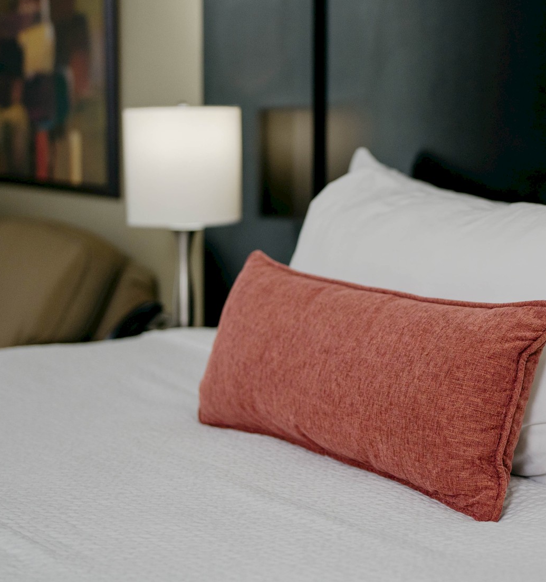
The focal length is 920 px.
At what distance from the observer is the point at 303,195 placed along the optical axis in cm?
234

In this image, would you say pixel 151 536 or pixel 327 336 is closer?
pixel 151 536

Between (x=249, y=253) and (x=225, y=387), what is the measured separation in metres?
1.20

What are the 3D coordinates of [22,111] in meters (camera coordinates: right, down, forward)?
(-0.95, -0.68, 3.52)

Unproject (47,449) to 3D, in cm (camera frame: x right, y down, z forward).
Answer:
(-33, 23, 136)

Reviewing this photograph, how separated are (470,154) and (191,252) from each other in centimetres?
112

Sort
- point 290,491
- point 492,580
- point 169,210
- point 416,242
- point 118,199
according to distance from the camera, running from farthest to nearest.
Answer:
1. point 118,199
2. point 169,210
3. point 416,242
4. point 290,491
5. point 492,580

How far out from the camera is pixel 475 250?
1.37 m

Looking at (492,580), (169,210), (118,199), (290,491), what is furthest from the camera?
(118,199)

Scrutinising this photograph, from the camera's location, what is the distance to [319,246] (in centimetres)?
171

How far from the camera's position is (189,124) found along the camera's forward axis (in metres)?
2.26

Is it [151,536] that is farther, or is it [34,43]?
[34,43]

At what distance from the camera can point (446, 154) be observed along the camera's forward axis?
1.98 meters

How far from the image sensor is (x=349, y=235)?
5.38 ft

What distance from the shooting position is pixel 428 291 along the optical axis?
4.59 feet

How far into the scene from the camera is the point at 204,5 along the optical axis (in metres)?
2.59

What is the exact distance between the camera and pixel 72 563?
0.96 m

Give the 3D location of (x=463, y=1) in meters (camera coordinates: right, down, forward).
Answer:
(0.40, -0.61, 1.93)

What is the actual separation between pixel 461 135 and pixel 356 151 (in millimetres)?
311

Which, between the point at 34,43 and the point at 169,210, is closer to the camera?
the point at 169,210

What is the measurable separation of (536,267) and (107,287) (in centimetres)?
179

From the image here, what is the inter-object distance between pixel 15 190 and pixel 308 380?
107 inches

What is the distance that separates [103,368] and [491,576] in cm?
108
